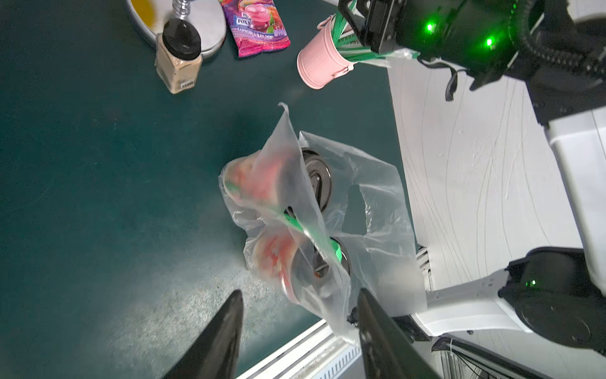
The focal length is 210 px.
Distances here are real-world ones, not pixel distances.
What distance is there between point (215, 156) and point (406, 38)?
313 mm

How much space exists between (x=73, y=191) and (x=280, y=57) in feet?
1.343

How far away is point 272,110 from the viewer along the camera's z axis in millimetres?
437

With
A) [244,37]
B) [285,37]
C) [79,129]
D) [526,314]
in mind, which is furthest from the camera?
[285,37]

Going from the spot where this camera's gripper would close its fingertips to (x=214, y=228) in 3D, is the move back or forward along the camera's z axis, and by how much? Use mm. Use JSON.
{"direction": "forward", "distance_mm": 262}

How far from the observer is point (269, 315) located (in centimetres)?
39.7

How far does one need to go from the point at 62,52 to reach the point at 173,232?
0.259 meters

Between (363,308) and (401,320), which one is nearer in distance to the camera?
(363,308)

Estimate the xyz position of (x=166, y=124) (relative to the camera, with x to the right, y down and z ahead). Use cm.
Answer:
(-20.8, -8.7, 33.0)

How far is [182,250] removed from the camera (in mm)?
329

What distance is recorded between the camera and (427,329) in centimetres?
38.1

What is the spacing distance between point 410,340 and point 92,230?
1.855 ft

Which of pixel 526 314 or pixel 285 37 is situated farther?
pixel 285 37

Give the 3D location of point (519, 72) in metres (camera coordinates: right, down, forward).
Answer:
(0.187, -0.089, 0.179)

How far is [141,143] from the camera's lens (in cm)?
31.1

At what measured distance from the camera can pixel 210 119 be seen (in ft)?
1.208

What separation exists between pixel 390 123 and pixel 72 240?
745 millimetres

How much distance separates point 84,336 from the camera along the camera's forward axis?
0.262 m

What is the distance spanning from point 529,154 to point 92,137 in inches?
32.94

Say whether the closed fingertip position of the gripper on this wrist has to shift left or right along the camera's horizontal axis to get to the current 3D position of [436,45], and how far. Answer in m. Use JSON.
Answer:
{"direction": "right", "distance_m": 0.138}

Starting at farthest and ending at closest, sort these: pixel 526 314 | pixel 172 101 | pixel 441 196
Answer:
pixel 441 196
pixel 172 101
pixel 526 314

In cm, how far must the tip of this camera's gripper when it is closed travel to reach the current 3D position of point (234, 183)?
24.8

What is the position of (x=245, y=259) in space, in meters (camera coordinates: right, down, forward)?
(-0.097, 0.126, 0.379)

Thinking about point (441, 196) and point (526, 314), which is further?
point (441, 196)

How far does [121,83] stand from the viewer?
30.3cm

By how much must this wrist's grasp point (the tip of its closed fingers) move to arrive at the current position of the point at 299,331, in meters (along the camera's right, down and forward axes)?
(-0.002, 0.228, 0.333)

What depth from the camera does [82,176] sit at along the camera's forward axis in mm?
273
